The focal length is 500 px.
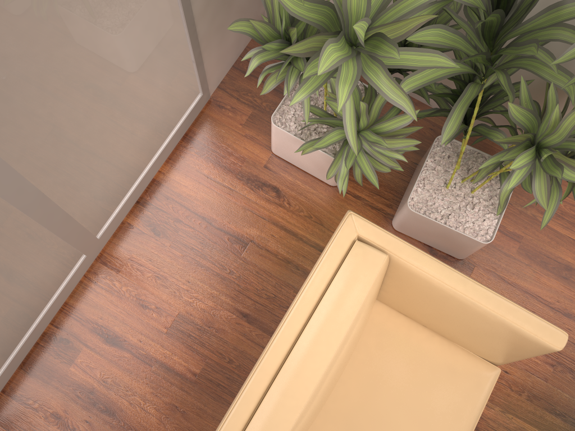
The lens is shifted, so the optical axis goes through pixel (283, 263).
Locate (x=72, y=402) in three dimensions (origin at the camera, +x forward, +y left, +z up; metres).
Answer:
(2.33, 0.99, -0.65)

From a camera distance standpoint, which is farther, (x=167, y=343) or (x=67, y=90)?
(x=167, y=343)

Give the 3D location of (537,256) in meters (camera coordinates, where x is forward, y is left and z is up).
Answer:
(2.56, -1.31, 0.04)

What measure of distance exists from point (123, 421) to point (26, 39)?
166 centimetres

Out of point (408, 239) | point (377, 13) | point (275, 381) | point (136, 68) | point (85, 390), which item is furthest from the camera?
point (408, 239)

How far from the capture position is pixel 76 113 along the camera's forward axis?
1752 millimetres

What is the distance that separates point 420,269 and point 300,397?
1.96 feet

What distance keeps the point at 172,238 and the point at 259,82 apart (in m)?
1.03

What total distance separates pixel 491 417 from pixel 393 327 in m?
0.78

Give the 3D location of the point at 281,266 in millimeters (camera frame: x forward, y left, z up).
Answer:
(2514, 14, -16)

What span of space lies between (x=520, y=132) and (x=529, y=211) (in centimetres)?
47

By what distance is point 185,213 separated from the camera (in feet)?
8.42

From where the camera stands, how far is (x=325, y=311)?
5.37 feet

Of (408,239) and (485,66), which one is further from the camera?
(408,239)

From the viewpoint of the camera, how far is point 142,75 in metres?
2.00

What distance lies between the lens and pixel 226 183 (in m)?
2.61

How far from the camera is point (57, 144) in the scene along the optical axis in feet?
5.73

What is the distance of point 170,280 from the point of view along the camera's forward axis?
97.7 inches

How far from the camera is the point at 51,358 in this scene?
238 centimetres

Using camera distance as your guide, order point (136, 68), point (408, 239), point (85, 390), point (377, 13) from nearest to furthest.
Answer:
1. point (377, 13)
2. point (136, 68)
3. point (85, 390)
4. point (408, 239)

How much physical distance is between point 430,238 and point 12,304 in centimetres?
191

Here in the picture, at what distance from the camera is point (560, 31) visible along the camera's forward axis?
1.49m

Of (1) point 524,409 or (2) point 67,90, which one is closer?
(2) point 67,90
